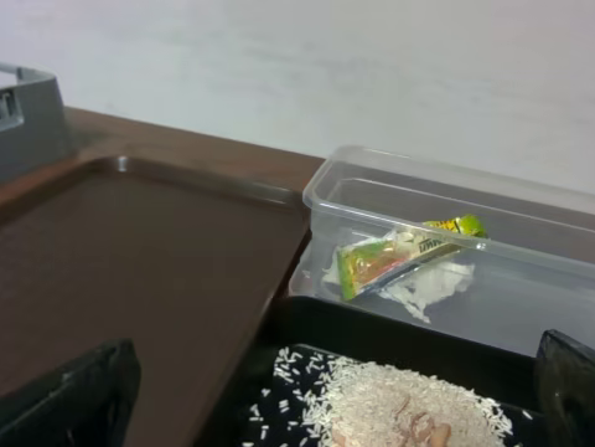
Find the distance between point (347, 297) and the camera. 0.338 metres
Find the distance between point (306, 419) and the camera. 0.252 metres
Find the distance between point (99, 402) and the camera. 0.086 metres
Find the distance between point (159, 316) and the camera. 0.322 metres
